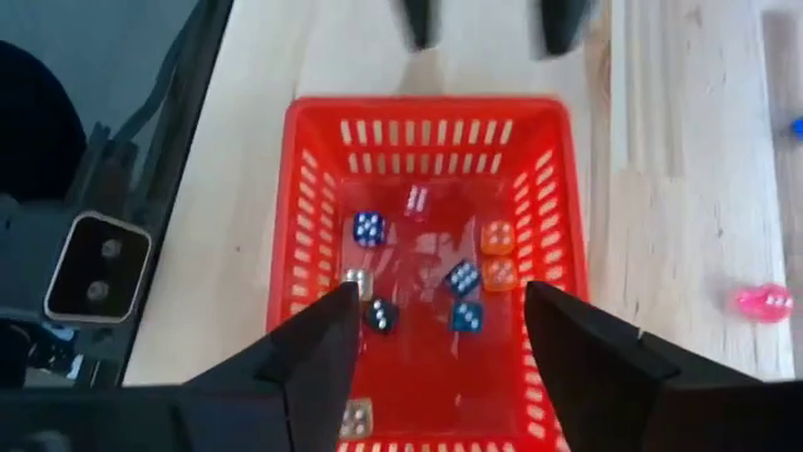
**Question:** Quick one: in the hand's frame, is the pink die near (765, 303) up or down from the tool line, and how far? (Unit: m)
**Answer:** The gripper should go 0.044 meters down.

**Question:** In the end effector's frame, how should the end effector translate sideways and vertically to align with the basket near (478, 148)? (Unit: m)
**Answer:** It's 0.021 meters right and 0.022 meters up in the gripper's frame.

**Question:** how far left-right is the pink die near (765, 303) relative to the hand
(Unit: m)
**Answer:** 0.155 meters right, more or less.

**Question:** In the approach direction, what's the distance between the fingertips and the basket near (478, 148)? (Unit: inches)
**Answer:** Close to 3.8 inches.

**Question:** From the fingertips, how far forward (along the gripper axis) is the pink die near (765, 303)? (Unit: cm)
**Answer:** That'd be 6.8 centimeters.

